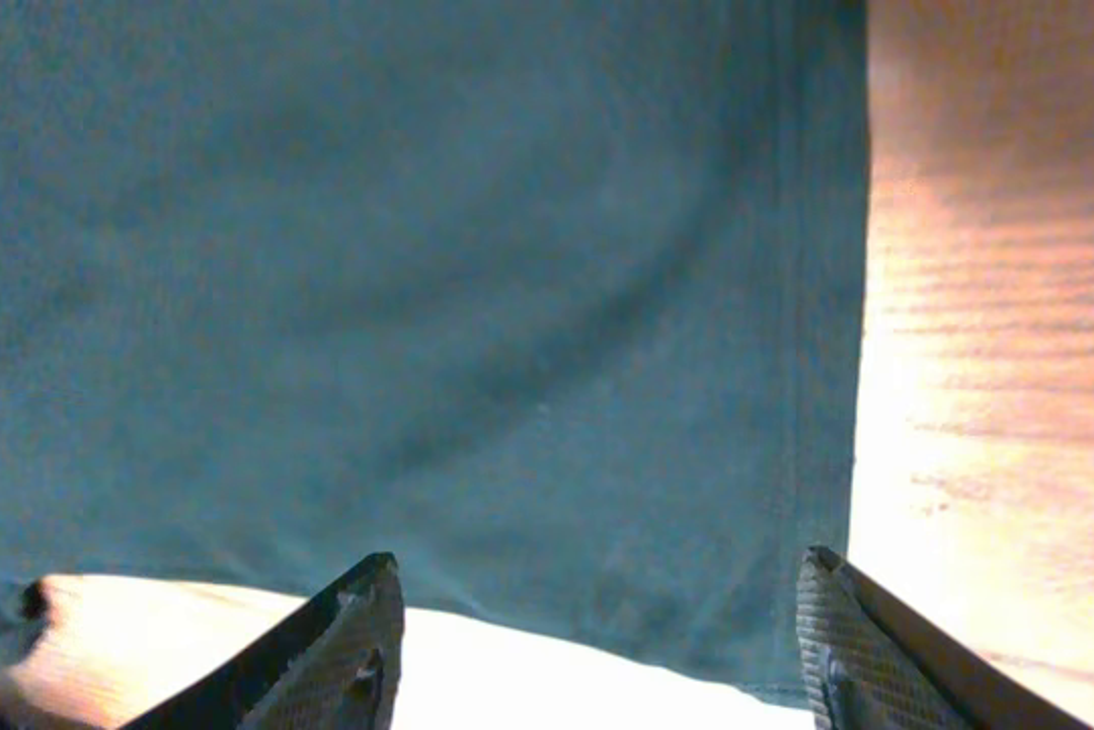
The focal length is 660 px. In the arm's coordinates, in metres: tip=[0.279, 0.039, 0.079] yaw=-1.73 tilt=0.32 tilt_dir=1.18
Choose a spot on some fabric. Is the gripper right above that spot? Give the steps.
Fabric: pixel (410, 254)
Going straight down, the gripper lands at: (704, 375)
Offset right in the picture ≈ -0.089 m
Offset up in the picture ≈ 0.027 m
Picture right, in the arm's axes = (cos(yaw), sin(yaw)) = (cos(-1.73), sin(-1.73)) = (-0.159, -0.987)
Picture up, in the arm's axes = (-sin(yaw), cos(yaw)) = (0.987, -0.159)
Move = offset right * picture right + offset up * picture up = -0.089 * (-0.159, -0.987) + 0.027 * (0.987, -0.159) = (0.041, 0.084) m
New position = tip + move = (0.279, 0.039) + (0.041, 0.084) = (0.320, 0.123) m
Length of the move = sqrt(0.041^2 + 0.084^2) = 0.093 m
Lined up (within 0.02 m)? 0.093 >= 0.02, so no
